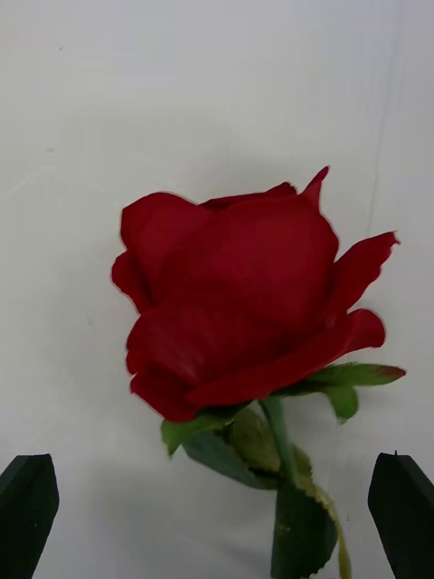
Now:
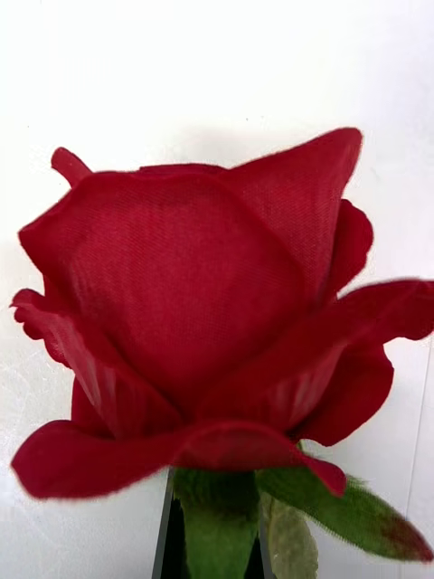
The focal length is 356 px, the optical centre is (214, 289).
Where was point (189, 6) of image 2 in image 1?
[167, 54]
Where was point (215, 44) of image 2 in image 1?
[188, 84]
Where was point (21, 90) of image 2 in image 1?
[31, 119]
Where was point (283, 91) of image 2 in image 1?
[242, 123]
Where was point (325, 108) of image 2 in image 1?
[276, 137]
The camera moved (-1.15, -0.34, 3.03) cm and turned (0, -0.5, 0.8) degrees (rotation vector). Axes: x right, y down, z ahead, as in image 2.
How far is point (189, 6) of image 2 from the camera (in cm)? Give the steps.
Same point in image 1: (167, 54)
Lens distortion: too large to triangulate
Depth ≈ 12.1 cm
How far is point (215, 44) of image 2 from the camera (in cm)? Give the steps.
Same point in image 1: (188, 84)
Lens distortion: small
Without the rotation = (188, 84) rotated by (0, 0.5, -0.8) degrees = (188, 84)
Disparity in y = 84 - 44 = 40 px
Pixels from centre = 84 - 289 = -205 px
Depth = (focal length · move down - pixels from centre · move ahead) / disparity = (356 · (-0.34) - (-205) · 3.03) / 40 = (-121.04 - (-621.15)) / 40 = 500.11 / 40 = 12.5 cm
